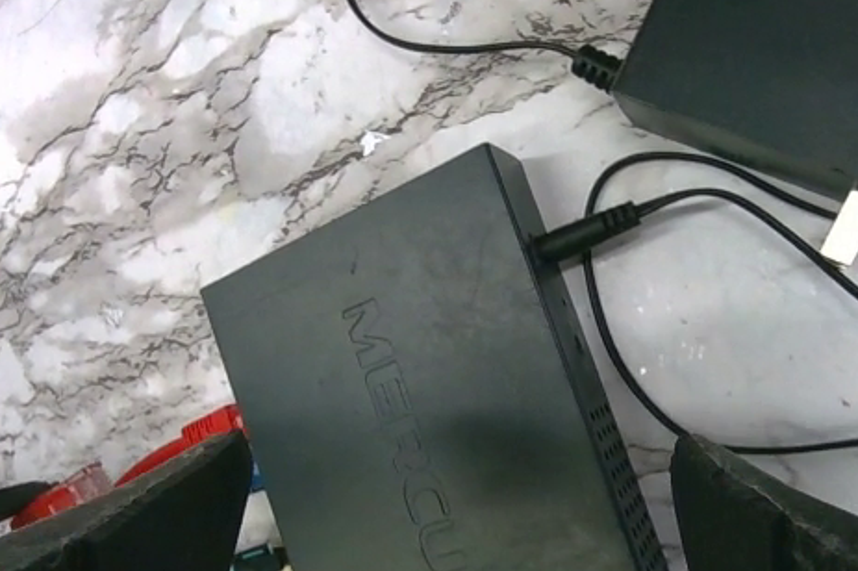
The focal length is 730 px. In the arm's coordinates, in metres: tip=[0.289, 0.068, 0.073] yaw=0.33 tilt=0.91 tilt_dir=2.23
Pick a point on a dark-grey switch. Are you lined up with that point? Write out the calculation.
Dark-grey switch: at (462, 521)
Going straight down, the gripper lands at: (519, 433)
Gap right in the picture ≈ -0.017 m
Gap up in the picture ≈ -0.024 m
Picture right, in the arm's axes = (cos(yaw), sin(yaw)) = (cos(0.33), sin(0.33)) = (0.946, 0.324)
Picture up, in the arm's axes = (-sin(yaw), cos(yaw)) = (-0.324, 0.946)
Move = gap right · picture right + gap up · picture up = -0.017 · (0.946, 0.324) + (-0.024) · (-0.324, 0.946) = (-0.008, -0.028) m
Target = tip + move = (0.289, 0.068) + (-0.008, -0.028) = (0.281, 0.040) m
Length of the move = √((-0.008)² + (-0.028)²) = 0.029 m
Lined up (within 0.02 m)? 0.029 ≥ 0.02, so no
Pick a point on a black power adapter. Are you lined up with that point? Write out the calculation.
Black power adapter: at (832, 49)
Going straight down, the gripper lands at: (519, 433)
Gap right in the picture ≈ 0.072 m
Gap up in the picture ≈ 0.080 m
Picture right, in the arm's axes = (cos(yaw), sin(yaw)) = (cos(0.33), sin(0.33)) = (0.946, 0.324)
Picture up, in the arm's axes = (-sin(yaw), cos(yaw)) = (-0.324, 0.946)
Move = gap right · picture right + gap up · picture up = 0.072 · (0.946, 0.324) + 0.080 · (-0.324, 0.946) = (0.042, 0.099) m
Target = tip + move = (0.289, 0.068) + (0.042, 0.099) = (0.331, 0.167) m
Length of the move = √(0.042² + 0.099²) = 0.108 m
Lined up (within 0.02 m)? 0.108 ≥ 0.02, so no
